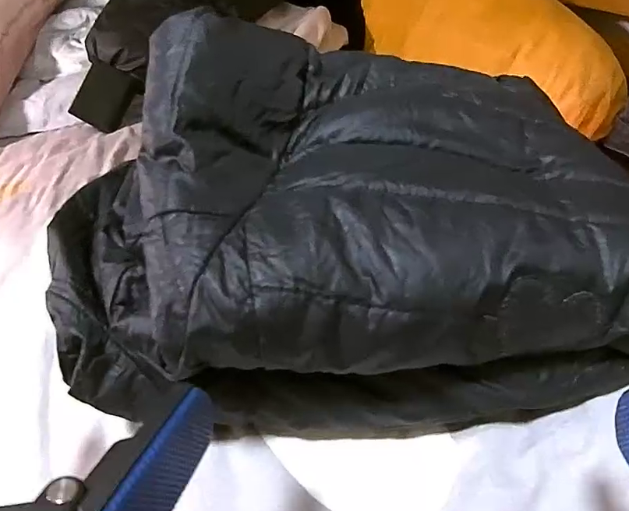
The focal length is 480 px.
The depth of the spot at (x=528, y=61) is 17.9 in.
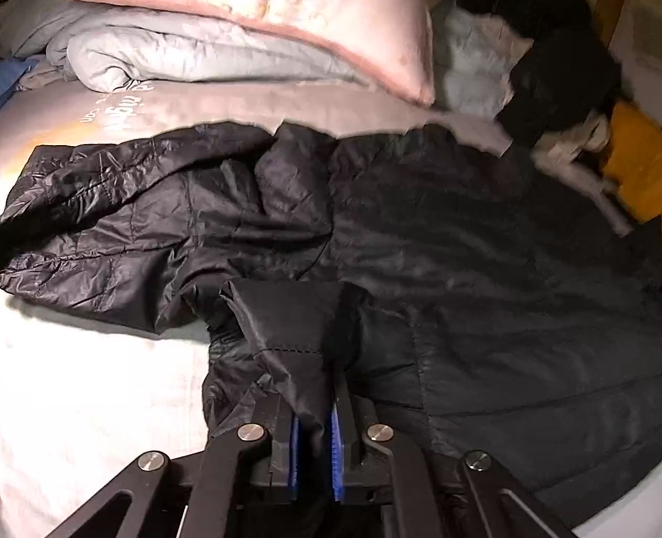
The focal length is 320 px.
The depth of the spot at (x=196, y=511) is 1.7 in.
